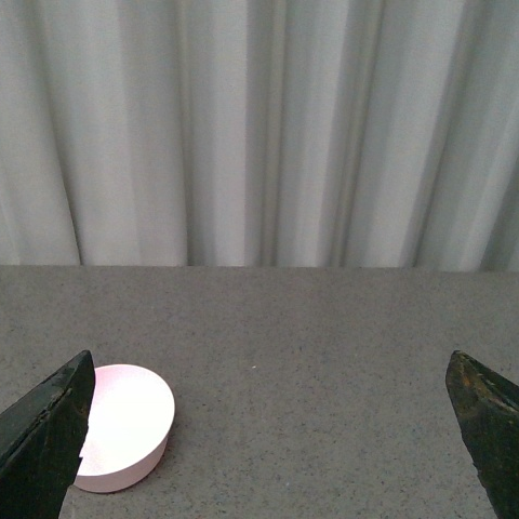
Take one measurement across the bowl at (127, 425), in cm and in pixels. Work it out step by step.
Physical size ~ 11.7 cm
Edges: (116, 491), (139, 367)
Size in the image = sqrt((139 - 116)**2 + (491 - 367)**2) = 126 px
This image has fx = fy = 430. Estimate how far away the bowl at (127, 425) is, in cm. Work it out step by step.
Depth = focal length * physical size / size in the image = 430 * 11.7 / 126 = 39.9 cm
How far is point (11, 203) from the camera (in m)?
0.639
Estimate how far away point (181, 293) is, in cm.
63.5
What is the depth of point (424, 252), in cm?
74.7
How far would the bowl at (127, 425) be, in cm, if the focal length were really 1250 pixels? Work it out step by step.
Depth = focal length * physical size / size in the image = 1250 * 11.7 / 126 = 116.1 cm
